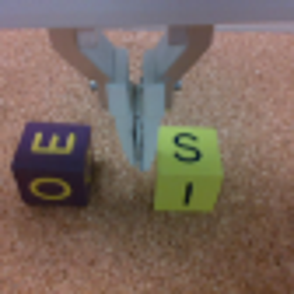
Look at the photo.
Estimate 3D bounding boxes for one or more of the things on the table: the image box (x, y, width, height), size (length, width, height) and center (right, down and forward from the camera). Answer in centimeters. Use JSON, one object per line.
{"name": "yellow letter cube", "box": [154, 126, 70, 88], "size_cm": [3.5, 3.5, 3.4], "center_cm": [2.2, 1.4, 20.8]}

